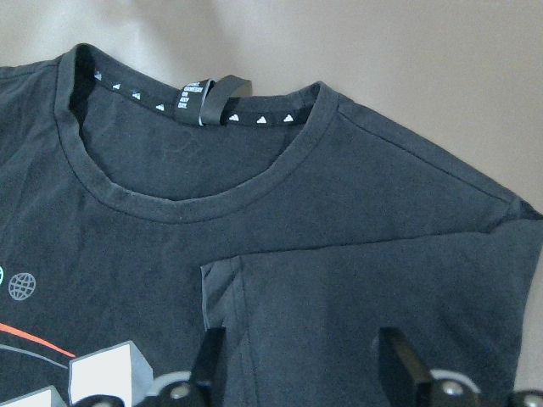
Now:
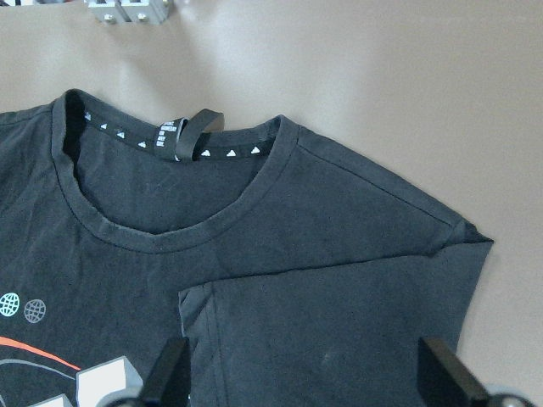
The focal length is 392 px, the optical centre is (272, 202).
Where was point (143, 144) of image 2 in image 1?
[161, 107]
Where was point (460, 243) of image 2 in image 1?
[519, 220]
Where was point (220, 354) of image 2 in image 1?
[248, 338]
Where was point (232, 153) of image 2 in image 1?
[263, 119]
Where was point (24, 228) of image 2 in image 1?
[14, 192]
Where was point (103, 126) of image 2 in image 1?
[116, 86]
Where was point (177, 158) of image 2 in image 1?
[201, 122]
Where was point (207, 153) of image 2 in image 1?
[235, 117]
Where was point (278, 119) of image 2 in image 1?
[316, 86]
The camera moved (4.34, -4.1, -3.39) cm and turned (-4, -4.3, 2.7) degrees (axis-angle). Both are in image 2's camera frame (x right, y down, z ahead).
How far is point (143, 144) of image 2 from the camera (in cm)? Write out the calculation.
Same point in image 1: (161, 107)
Lens distortion: small
With the camera's turn undone = (161, 107) rotated by (4, 4.3, -2.7) degrees = (185, 84)
Shift in y = 84 − 144 = -60 px
Pixels from centre = 84 − 202 = -118 px
Depth = (focal length × move down − pixels from centre × move ahead) / shift = (392 × (-4.1) − (-118) × (-3.39)) / (-60) = (-1607.2 − 400.02) / (-60) = -2007.22 / (-60) = 33.5 cm
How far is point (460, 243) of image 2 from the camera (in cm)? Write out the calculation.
Same point in image 1: (519, 220)
Lens distortion: small
With the camera's turn undone = (519, 220) rotated by (4, 4.3, -2.7) degrees = (562, 180)
Shift in x = 562 − 460 = 102 px
Pixels from centre = 562 − 272 = 290 px
Depth = (focal length × move right − pixels from centre × move ahead) / shift = (392 × 4.34 − 290 × (-3.39)) / 102 = (1701.28 − (-983.1)) / 102 = 2684.38 / 102 = 26.3 cm
